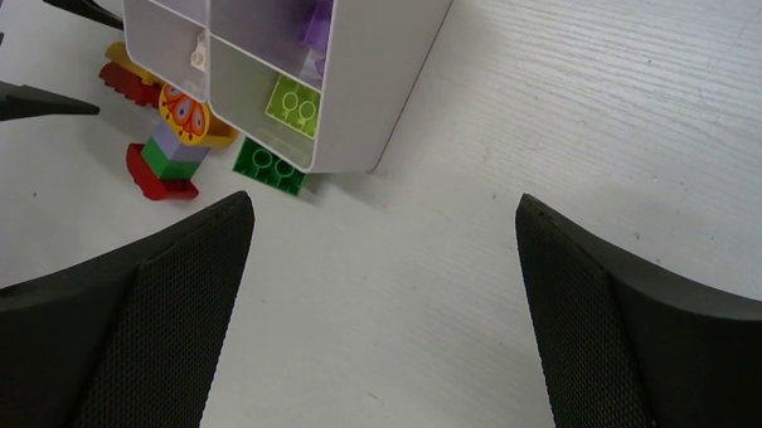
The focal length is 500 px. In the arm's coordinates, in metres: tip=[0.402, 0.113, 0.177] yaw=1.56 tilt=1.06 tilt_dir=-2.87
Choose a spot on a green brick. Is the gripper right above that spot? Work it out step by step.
Green brick: at (164, 168)
Where the gripper would land: (514, 205)
Offset right in the image ~ -0.270 m
Offset up in the image ~ 0.028 m
Image right, in the arm's axes = (cos(yaw), sin(yaw)) = (cos(1.56), sin(1.56)) = (0.011, 1.000)
Image up, in the arm's axes = (-sin(yaw), cos(yaw)) = (-1.000, 0.011)
Move = offset right * image right + offset up * image up = -0.270 * (0.011, 1.000) + 0.028 * (-1.000, 0.011) = (-0.031, -0.270) m
Goal = tip + move = (0.402, 0.113) + (-0.031, -0.270) = (0.371, -0.157) m
Length of the move = sqrt((-0.031)**2 + (-0.270)**2) = 0.272 m
Lined up (within 0.02 m)? 0.272 >= 0.02, so no
